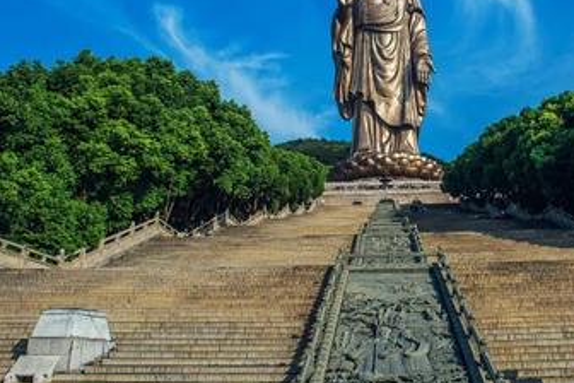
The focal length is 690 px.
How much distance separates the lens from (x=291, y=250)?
25.0 m

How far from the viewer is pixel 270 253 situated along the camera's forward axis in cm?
2454

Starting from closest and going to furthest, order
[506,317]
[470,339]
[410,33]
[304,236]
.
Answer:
[470,339] < [506,317] < [304,236] < [410,33]

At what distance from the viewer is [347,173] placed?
188 feet

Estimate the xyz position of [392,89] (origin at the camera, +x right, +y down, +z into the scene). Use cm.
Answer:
(864, -835, 5615)

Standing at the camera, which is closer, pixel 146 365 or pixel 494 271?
pixel 146 365

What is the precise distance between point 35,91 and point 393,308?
54.9 feet

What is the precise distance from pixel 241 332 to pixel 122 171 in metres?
13.8

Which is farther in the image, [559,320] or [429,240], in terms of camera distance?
[429,240]

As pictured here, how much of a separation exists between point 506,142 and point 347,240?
51.6 ft

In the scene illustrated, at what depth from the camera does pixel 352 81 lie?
56694 mm

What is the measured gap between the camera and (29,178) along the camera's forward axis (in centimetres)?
1963

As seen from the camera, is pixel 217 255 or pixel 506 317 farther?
pixel 217 255

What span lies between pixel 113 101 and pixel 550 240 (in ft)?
57.0

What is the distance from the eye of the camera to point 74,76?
108 feet

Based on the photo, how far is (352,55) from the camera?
56479 mm

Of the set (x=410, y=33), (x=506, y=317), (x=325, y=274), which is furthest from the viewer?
(x=410, y=33)

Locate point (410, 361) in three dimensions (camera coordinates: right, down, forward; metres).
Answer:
(1.81, 2.48, 9.98)

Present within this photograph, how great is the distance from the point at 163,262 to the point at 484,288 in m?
11.8

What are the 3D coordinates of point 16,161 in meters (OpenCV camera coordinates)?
(-7.17, -0.81, 19.69)

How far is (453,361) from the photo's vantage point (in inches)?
388

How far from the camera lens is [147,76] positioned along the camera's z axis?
3475cm

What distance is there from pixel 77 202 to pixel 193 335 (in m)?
11.6
